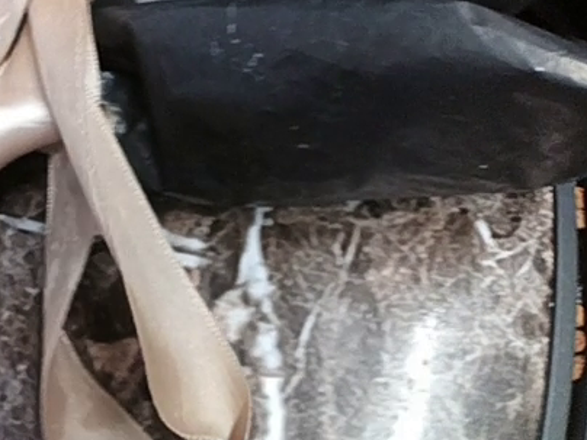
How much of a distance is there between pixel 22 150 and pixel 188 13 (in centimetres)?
5.0

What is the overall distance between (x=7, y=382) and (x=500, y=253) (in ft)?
0.50

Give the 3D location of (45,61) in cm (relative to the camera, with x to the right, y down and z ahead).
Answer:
(-5.4, -3.6, 9.7)

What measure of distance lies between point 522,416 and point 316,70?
11.3 centimetres

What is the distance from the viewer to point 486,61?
3.08 inches

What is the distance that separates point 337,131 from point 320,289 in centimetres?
5.6

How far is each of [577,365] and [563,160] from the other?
0.08 m

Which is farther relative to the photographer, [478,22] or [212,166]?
[212,166]

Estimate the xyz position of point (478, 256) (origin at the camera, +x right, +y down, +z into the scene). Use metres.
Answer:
(0.058, 0.011, 0.149)

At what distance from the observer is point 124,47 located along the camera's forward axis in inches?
4.12

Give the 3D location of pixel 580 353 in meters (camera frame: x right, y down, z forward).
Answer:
(0.093, 0.042, 0.139)

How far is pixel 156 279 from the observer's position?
3.61 inches

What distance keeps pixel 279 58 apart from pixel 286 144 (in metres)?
0.02

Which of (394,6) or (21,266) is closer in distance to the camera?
(394,6)

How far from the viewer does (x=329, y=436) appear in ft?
0.41

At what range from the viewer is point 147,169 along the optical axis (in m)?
0.12

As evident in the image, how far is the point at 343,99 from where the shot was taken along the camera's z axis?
92mm

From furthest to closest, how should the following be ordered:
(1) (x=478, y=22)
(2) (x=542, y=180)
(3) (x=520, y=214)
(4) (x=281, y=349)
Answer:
(3) (x=520, y=214) → (4) (x=281, y=349) → (2) (x=542, y=180) → (1) (x=478, y=22)

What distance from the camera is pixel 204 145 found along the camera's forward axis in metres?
0.11

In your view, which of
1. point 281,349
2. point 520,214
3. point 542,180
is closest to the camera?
point 542,180

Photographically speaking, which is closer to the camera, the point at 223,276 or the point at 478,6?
the point at 478,6

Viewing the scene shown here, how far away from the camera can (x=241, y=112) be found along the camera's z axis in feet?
0.33

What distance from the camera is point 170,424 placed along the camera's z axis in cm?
9.7
